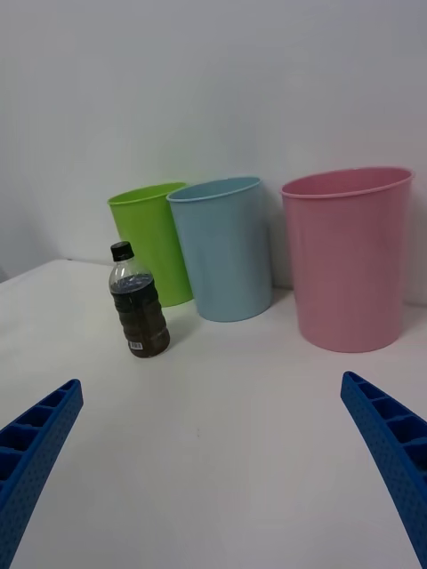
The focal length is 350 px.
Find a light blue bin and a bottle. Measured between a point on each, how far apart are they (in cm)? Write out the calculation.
Light blue bin: pixel (224, 240), depth ≈ 54.6 cm
Bottle: pixel (135, 297), depth ≈ 51.4 cm
Offset across the image ≈ 15.8 cm
Depth offset = 54.6 - 51.4 = 3.2 cm
Straight-line distance = sqrt(offset across the image^2 + depth offset^2) = sqrt(15.8^2 + 3.2^2) = 16.1 cm
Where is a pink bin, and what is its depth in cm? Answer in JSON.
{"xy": [347, 245], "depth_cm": 41.4}
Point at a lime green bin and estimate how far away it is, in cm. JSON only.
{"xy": [147, 220], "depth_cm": 62.7}
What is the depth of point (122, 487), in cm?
35.6
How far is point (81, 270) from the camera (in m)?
1.031
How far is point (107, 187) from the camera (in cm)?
87.9
